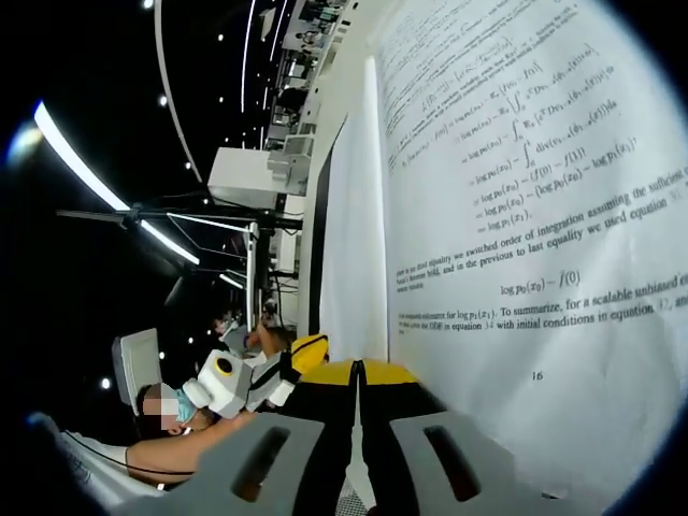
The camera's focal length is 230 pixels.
[request] how much behind the printed page near x=516, y=215 is the point at x=367, y=144
Use centimetres. Round it. Tell me briefly.
[reply] 11 centimeters farther.
[request] In terms of distance to the camera, which is greater: the point at x=342, y=230 or the point at x=445, y=189? Answer in a sentence.
[reply] My answer is the point at x=342, y=230.
[request] Which is nearest the camera out of the point at x=390, y=341 and the point at x=256, y=126? Answer in a sentence.
[reply] The point at x=390, y=341 is nearer the lens.
[request] Tell me the distance between the printed page near x=516, y=215 and the point at x=348, y=183. Use centimetres. Round it. Tell me briefly.
[reply] approx 17 centimeters
[request] Report the depth value at the point at x=348, y=183. Use centimetres. Round it. Tell me briefly.
[reply] Close to 20 centimeters.
